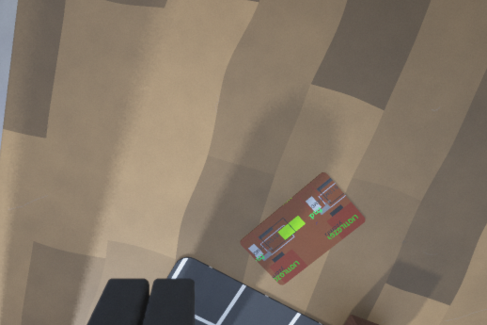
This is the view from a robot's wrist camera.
The in-plane displacement between the gripper axis and pixel (38,120) amounts to 10.7 centimetres left and 3.5 centimetres up.
The sideways correction needed to align the end effector with the card is 9.3 centimetres right.
From the viewpoint of this photo, the card is 29.2 centimetres away.
The left-right offset of pixel (188,235) with respect to the end effector is 0.2 centimetres right.
The camera is separated from pixel (188,235) by 29.6 centimetres.
The left-right offset of pixel (360,273) with respect to the end effector is 14.3 centimetres right.
Projected onto the approach axis, the distance from the fingertips to pixel (38,120) comes to 19.4 centimetres.
